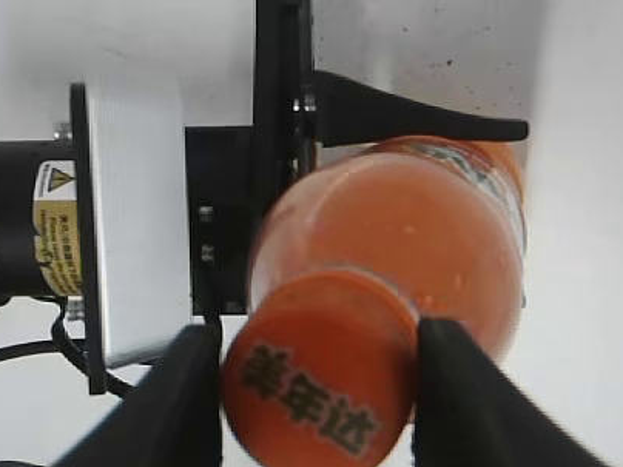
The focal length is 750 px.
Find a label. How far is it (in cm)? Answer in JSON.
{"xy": [54, 193], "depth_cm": 22.8}
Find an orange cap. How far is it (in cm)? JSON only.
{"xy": [318, 376], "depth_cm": 10.5}
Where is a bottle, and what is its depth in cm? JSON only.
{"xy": [404, 231], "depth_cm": 13.5}
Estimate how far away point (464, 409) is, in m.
0.090
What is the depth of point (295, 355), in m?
0.105
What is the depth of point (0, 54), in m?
0.374
